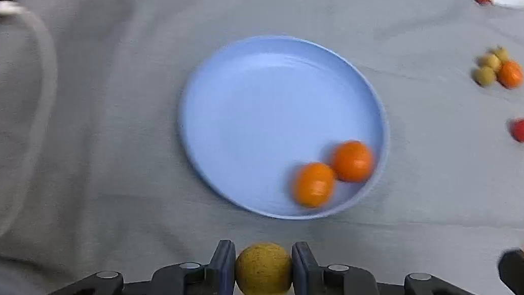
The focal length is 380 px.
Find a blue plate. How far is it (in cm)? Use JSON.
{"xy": [226, 104], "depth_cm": 36.3}
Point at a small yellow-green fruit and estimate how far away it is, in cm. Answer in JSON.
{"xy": [264, 272], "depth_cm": 13.4}
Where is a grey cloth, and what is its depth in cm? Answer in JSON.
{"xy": [428, 104], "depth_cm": 40.5}
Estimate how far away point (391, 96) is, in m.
0.404
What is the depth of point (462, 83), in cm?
42.5
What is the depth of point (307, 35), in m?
0.427
